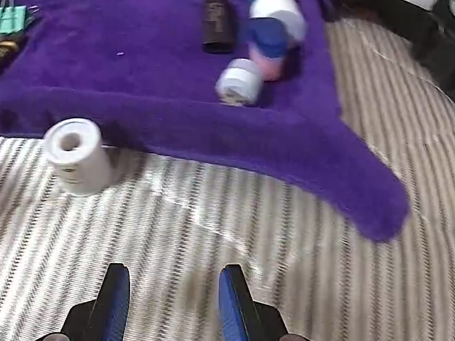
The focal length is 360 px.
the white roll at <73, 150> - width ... 2.6 cm
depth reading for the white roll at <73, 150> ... 16.7 cm
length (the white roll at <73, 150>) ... 4.0 cm
